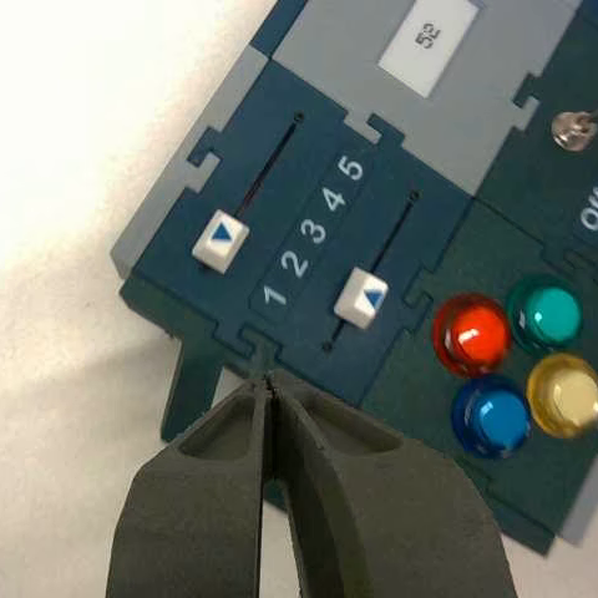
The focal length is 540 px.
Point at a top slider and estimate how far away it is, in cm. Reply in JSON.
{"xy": [219, 241], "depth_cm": 18.9}
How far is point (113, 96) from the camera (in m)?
0.289
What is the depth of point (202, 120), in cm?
20.7
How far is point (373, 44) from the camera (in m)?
0.220
